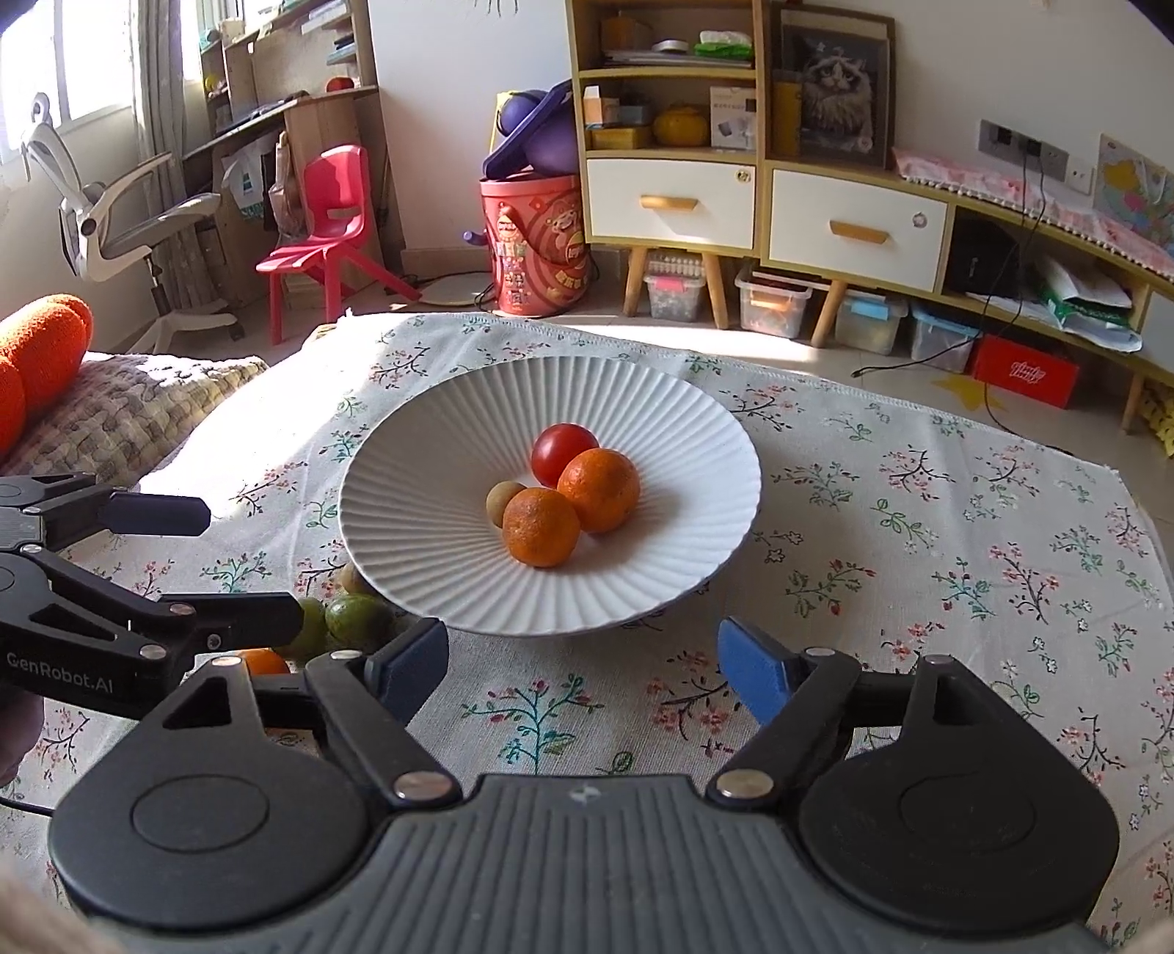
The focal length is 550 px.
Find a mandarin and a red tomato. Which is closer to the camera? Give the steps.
Mandarin: at (601, 481), depth ≈ 25.7 cm
Red tomato: at (560, 442), depth ≈ 29.0 cm
Comparison: 25.7 < 29.0
Closer to the camera: mandarin
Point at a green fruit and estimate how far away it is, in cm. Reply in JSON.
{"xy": [360, 621], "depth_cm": 22.6}
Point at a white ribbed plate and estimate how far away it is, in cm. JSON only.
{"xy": [417, 531], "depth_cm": 26.1}
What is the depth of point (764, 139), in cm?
84.6
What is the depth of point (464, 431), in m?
0.319
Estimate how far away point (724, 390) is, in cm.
38.1
